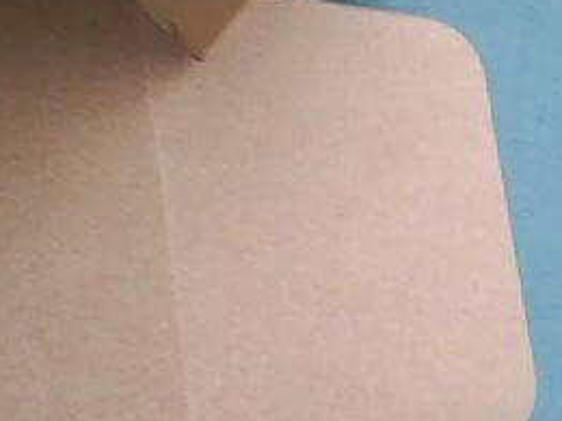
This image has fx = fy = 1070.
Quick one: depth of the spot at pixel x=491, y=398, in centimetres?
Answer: 30.8
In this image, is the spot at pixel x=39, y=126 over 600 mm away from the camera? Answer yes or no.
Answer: no
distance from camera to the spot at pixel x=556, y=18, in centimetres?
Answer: 34.2
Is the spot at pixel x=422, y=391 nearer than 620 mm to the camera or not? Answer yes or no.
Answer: yes
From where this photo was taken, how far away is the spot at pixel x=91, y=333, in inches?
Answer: 12.0
